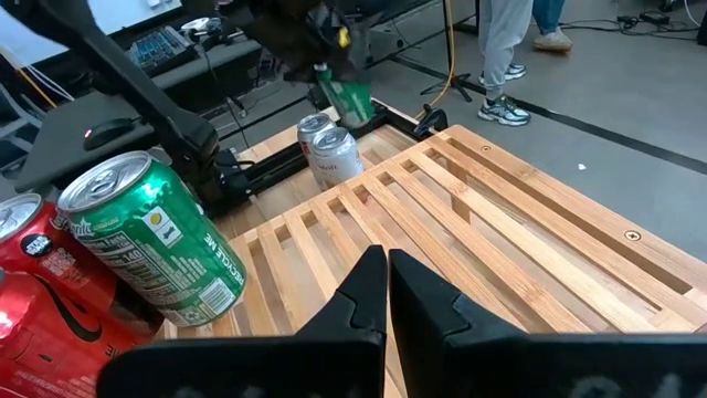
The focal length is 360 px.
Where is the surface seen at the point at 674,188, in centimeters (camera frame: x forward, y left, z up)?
(145.8, -129.4, 4.2)

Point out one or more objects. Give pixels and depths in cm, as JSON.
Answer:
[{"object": "green canned beverage", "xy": [350, 97], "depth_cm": 56.3}]

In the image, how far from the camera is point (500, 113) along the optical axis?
2047 mm

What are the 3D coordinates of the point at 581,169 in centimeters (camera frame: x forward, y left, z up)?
(165.4, -103.0, 13.5)

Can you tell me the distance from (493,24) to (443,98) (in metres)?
0.664

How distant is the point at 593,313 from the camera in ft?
0.695

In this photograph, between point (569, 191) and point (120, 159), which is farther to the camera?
point (569, 191)

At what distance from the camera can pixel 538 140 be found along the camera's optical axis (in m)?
1.880

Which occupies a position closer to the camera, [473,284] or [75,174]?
[473,284]

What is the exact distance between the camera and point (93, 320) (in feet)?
0.636

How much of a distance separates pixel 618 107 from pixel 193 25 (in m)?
2.096

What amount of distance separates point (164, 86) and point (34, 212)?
0.858 metres

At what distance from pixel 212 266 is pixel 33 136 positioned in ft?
9.151

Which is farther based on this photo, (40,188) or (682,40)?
(682,40)

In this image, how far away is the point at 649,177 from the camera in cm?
152.6

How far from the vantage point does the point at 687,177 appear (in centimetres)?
147.8

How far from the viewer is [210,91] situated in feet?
3.342

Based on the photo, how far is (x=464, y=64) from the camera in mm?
2687
